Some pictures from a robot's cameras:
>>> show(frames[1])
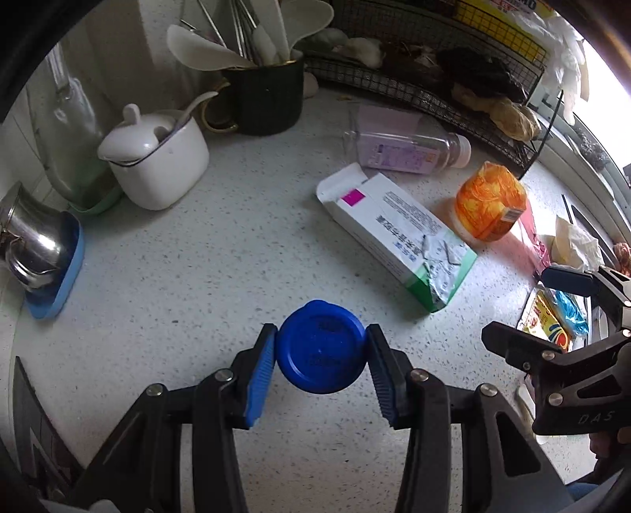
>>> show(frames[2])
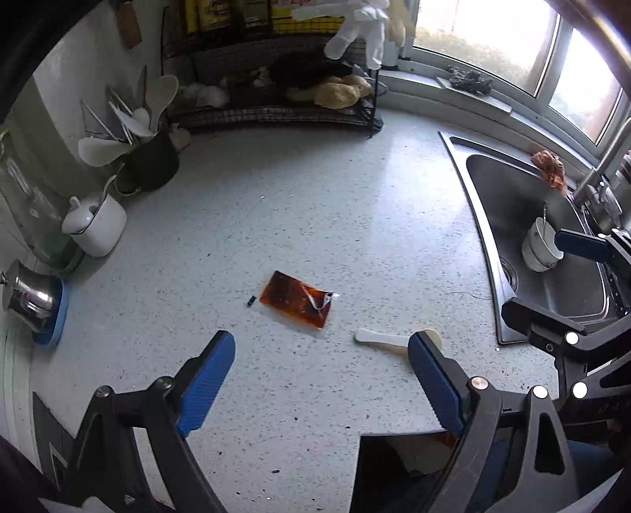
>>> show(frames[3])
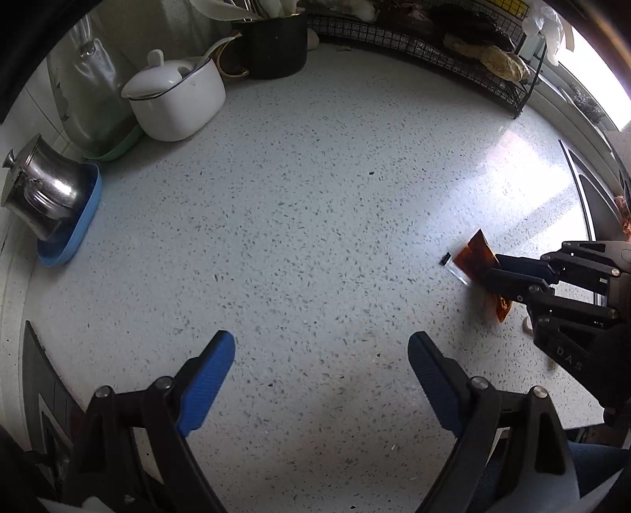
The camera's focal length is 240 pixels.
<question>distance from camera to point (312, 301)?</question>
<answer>approximately 159 mm</answer>
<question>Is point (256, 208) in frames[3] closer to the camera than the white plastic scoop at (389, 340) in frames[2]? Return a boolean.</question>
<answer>true</answer>
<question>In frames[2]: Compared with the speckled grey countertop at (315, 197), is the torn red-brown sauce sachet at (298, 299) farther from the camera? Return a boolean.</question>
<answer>false</answer>
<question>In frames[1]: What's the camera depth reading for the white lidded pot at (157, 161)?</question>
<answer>approximately 144 mm</answer>
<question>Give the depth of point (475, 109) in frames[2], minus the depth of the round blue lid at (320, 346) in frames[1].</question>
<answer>265 mm</answer>
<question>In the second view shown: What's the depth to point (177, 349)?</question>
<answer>approximately 206 mm</answer>
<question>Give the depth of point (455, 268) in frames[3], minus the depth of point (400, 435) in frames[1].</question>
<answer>36 mm</answer>
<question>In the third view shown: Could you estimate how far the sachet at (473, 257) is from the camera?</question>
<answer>approximately 158 mm</answer>
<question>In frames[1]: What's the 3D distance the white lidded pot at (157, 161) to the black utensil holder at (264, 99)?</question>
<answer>approximately 119 mm</answer>
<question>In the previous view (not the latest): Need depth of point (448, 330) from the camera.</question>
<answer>approximately 213 mm</answer>
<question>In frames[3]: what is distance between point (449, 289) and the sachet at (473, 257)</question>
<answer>approximately 33 mm</answer>
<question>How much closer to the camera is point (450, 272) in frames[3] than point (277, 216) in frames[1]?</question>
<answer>29 mm</answer>
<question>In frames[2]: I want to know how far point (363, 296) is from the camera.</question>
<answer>approximately 232 mm</answer>
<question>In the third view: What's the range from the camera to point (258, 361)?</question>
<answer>approximately 147 mm</answer>
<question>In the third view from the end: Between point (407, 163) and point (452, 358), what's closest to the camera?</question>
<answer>point (452, 358)</answer>
